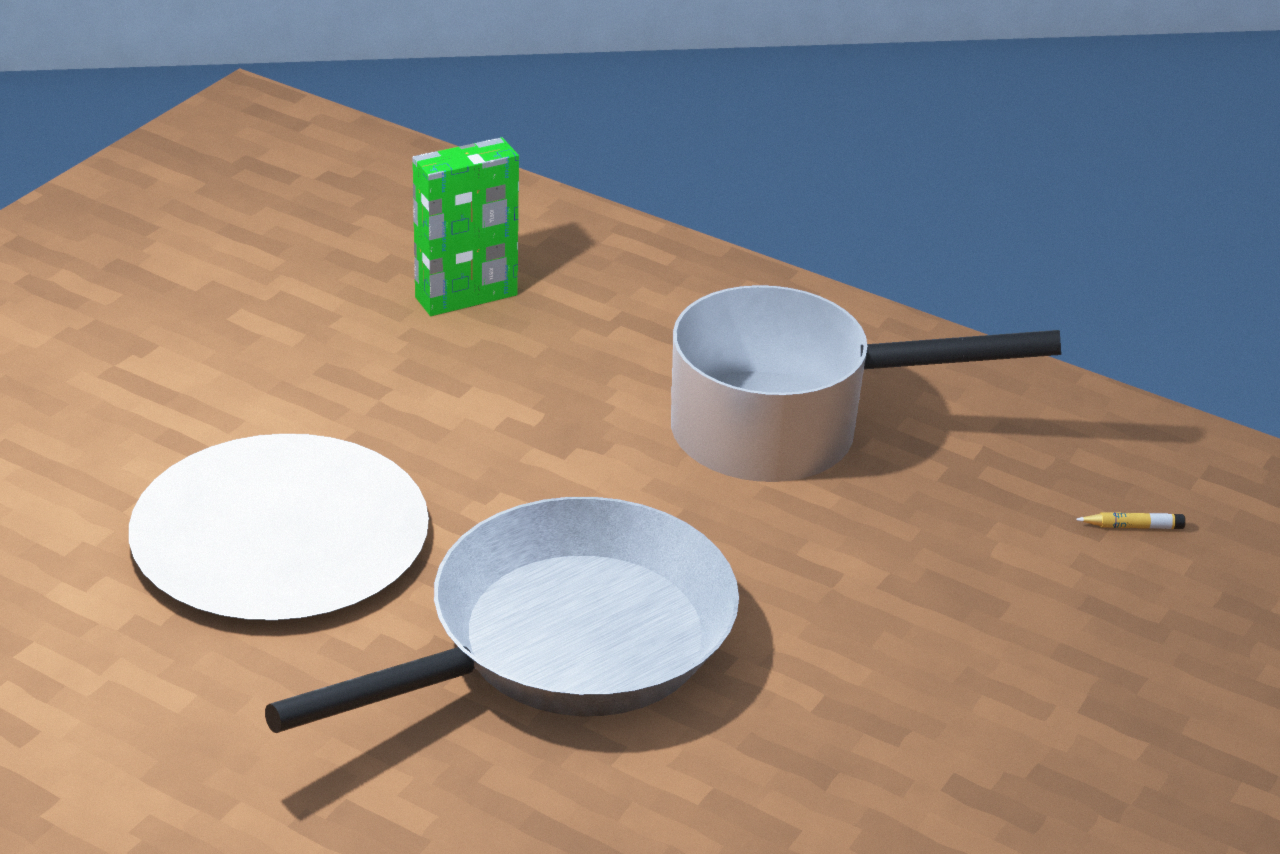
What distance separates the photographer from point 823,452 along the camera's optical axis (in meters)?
2.068

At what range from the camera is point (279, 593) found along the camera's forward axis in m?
1.910

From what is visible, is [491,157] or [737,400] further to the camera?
[491,157]

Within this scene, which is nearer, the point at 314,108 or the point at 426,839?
the point at 426,839

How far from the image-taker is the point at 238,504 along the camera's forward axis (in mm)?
2006

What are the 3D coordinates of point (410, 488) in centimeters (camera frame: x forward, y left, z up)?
(201.6, 19.5, -5.2)

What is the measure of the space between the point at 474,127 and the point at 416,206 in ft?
6.280

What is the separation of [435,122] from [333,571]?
89.07 inches

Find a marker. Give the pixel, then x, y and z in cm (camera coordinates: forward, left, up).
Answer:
[1136, 520], at (202.8, -42.4, -8.0)

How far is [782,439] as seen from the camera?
6.694 ft

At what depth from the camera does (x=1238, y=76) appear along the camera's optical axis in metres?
4.369

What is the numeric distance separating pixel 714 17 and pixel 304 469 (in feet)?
8.071

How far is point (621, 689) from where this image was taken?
178.1 cm

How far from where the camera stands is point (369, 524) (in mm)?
1990

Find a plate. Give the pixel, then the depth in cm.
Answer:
[278, 526], 198.5 cm

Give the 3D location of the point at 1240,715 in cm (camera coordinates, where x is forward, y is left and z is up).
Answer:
(185.2, -46.8, -22.5)

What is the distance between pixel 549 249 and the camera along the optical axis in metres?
2.359

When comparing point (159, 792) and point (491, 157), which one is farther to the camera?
point (491, 157)

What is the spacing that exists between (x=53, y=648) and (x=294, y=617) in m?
0.188
